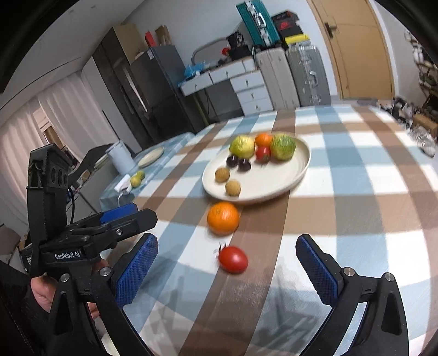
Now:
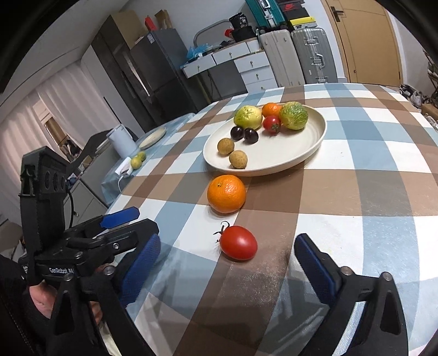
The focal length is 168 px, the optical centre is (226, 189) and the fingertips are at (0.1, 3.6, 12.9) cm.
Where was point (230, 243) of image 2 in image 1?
[226, 259]
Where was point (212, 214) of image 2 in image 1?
[211, 235]
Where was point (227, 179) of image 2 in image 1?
[224, 206]
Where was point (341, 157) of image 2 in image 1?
[322, 185]
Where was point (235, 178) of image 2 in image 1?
[230, 205]
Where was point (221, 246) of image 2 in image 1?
[219, 261]
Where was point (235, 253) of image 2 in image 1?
[230, 267]
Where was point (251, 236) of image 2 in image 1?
[243, 253]
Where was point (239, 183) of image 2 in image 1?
[234, 209]
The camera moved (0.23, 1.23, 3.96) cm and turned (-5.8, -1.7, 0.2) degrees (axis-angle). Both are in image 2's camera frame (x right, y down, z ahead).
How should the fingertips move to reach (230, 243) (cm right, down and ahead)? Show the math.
Same point in image 1: (226, 259)
Lens distortion: small
With the camera's turn undone = (226, 259) rotated by (5.8, 1.7, -0.2) degrees = (231, 240)
Parallax in y = 240 - 243 = -3 px, too small to triangulate
Depth by eye ~ 13.8 cm
Right of the camera ~ 0.3 cm
Down from the camera ~ 4.6 cm
Offset = (right, down, depth) - fingertips = (0.3, 4.6, 13.8) - (0.1, 3.6, 12.9) = (0.2, 1.0, 0.9) cm
Between the fingers? maybe
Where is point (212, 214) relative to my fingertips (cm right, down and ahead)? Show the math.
Same point in image 1: (211, 235)
Lens distortion: small
With the camera's turn undone = (211, 235) rotated by (5.8, 1.7, -0.2) degrees = (216, 217)
Parallax in x = 216 - 212 = 4 px, too small to triangulate
Depth by eye ~ 20.9 cm
Right of the camera = (x - centre x) * depth / focal length = (212 - 226) * 20.9 / 168 = -1.7 cm
Down from the camera = (y - centre y) * depth / focal length = (214 - 189) * 20.9 / 168 = 3.1 cm
Offset = (right, down, depth) - fingertips = (-1.7, 3.1, 20.9) - (0.1, 3.6, 12.9) = (-1.8, -0.5, 8.0) cm
Between the fingers? no
